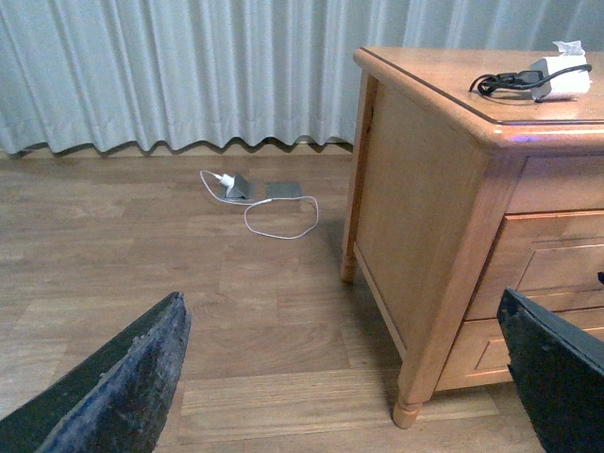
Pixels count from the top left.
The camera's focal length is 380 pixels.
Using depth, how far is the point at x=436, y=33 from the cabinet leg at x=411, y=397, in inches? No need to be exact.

Just about 56 in.

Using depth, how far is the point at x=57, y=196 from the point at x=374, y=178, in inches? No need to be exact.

Just about 46 in.

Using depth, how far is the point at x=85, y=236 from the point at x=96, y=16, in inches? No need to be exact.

Just about 31 in.

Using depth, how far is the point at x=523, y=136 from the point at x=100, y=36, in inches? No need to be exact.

Just about 59 in.

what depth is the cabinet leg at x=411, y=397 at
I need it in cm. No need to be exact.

That's 56 cm.

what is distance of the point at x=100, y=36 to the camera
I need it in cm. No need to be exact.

133 cm, roughly.

